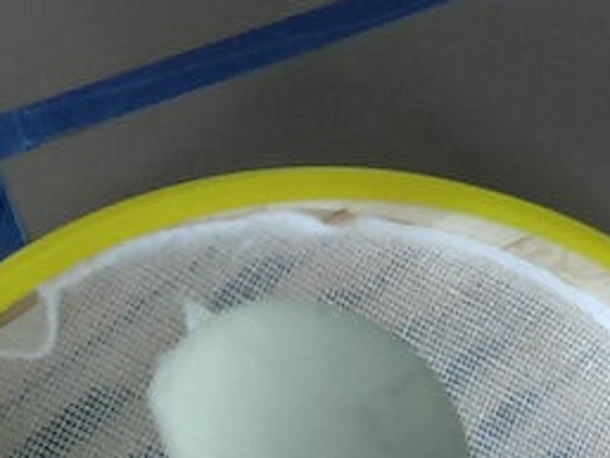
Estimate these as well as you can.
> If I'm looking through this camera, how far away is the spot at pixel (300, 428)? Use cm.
I'd say 15.1 cm.
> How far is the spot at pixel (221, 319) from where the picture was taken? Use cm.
The camera is 16.5 cm from the spot at pixel (221, 319).
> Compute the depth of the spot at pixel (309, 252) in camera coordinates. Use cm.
The spot at pixel (309, 252) sits about 22.8 cm away.
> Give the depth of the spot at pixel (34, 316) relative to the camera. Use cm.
Around 20.4 cm.
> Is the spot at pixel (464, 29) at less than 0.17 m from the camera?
no
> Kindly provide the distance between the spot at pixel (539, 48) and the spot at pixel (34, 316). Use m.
Estimated: 0.160 m.
